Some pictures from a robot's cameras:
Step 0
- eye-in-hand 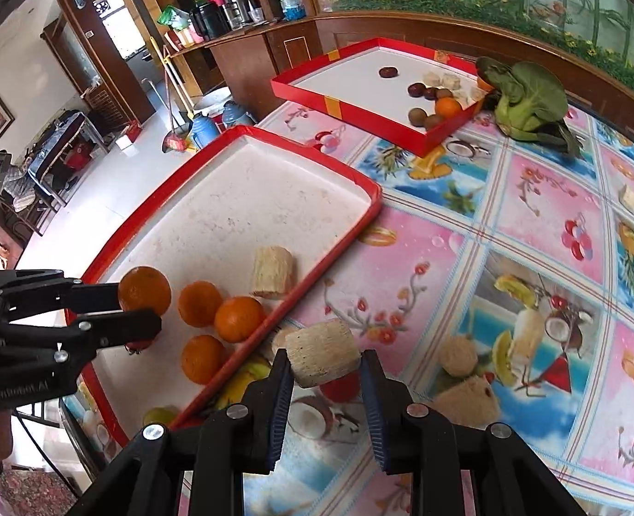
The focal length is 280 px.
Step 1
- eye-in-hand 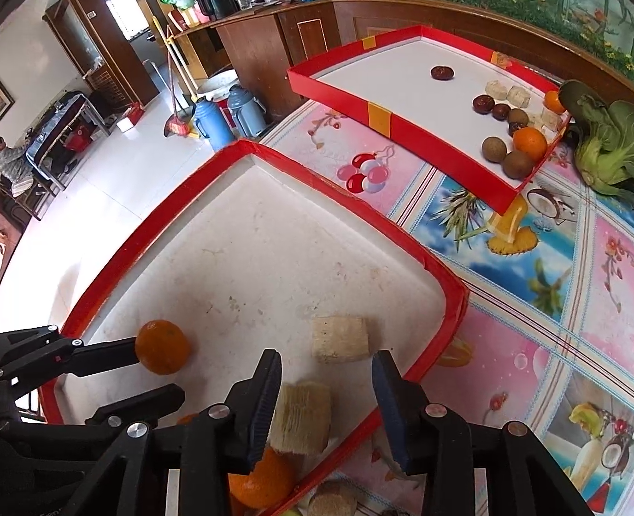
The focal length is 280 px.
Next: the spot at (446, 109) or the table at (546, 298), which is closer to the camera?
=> the table at (546, 298)
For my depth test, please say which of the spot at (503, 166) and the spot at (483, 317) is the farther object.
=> the spot at (503, 166)
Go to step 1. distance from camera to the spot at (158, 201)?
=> about 148.6 centimetres
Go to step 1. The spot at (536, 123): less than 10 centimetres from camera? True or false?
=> false
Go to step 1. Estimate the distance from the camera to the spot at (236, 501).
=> about 10.6 centimetres
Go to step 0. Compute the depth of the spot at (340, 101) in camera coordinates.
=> about 29.5 centimetres
